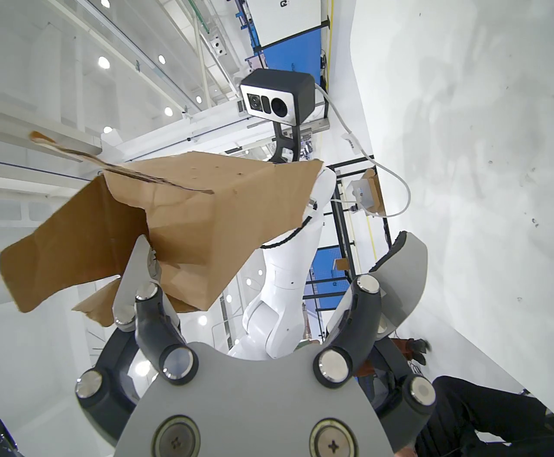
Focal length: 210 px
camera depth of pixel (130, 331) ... 78 millimeters
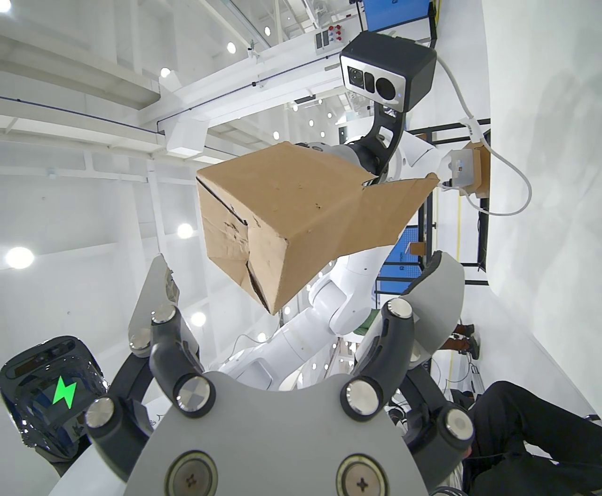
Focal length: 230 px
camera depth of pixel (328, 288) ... 442 millimeters
